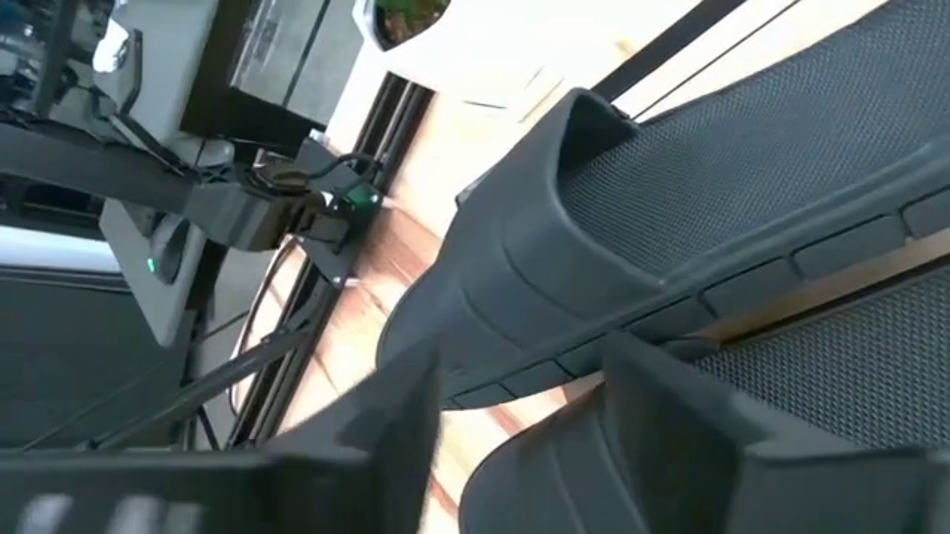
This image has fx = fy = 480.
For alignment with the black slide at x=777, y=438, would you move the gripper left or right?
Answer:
Right.
